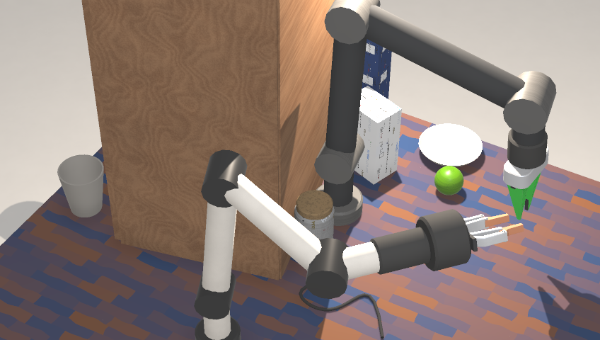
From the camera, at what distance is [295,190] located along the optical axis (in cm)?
214.3

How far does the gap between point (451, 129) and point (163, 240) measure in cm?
65.4

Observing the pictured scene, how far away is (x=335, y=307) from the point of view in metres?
2.125

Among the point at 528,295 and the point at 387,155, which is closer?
the point at 528,295

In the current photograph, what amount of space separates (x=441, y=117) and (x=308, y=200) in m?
1.495

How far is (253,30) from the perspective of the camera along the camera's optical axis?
181.8 centimetres

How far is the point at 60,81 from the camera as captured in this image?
3683 mm

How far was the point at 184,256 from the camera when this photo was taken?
221.6cm

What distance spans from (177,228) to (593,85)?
191.8cm

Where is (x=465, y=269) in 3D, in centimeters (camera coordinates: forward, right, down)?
(220.3, 30.2, 18.2)

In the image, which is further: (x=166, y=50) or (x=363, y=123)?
(x=363, y=123)

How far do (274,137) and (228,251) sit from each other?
8.01 inches

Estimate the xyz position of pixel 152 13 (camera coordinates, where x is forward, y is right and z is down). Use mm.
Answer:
(1856, -227, -240)

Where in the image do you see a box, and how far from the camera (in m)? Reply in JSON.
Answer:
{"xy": [378, 135], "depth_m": 2.283}

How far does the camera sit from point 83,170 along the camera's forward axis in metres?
2.301

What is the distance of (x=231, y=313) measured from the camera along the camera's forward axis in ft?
6.960

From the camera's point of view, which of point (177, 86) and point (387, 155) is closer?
point (177, 86)

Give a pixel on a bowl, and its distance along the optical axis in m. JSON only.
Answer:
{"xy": [450, 144], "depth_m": 2.450}

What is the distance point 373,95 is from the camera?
231.8 cm
